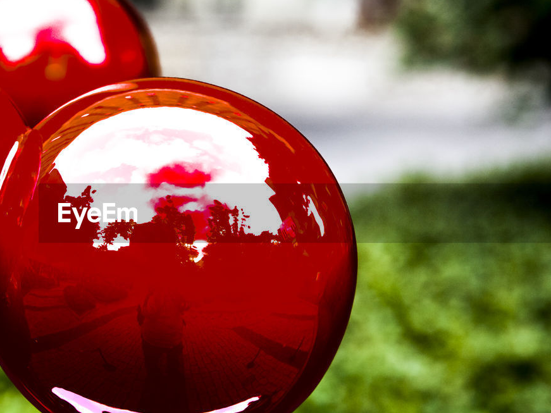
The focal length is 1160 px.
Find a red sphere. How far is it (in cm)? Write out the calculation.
Position in the image: (166, 266)
Edge pixels: (20, 143), (312, 389)
Apparent size = sqrt((312 - 20)**2 + (389 - 143)**2) = 382 px
Actual size ~ 25.0 cm
Distance = focal length * actual size / apparent size = 1160 * 25.0 / 382 = 75.9 cm
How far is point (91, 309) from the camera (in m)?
0.748
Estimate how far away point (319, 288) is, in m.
0.774
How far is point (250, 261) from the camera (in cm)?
74.6
